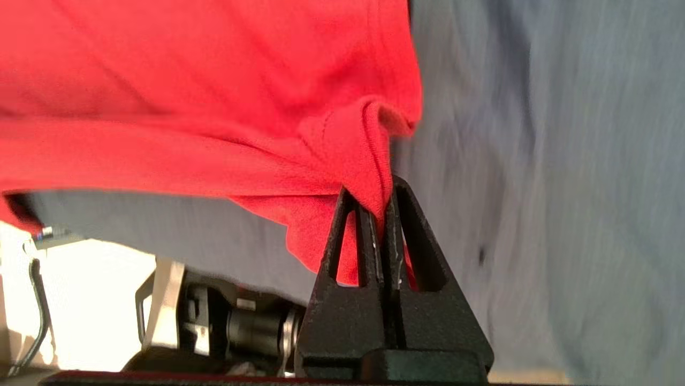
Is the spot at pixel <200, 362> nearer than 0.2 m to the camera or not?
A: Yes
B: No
B
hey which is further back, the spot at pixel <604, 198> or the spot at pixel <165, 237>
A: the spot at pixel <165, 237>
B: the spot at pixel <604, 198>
A
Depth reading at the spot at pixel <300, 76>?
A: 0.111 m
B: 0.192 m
B
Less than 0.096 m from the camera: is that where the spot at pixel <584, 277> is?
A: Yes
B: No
B
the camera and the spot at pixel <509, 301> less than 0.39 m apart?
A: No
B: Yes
B
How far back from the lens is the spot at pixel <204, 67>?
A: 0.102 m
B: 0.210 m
B
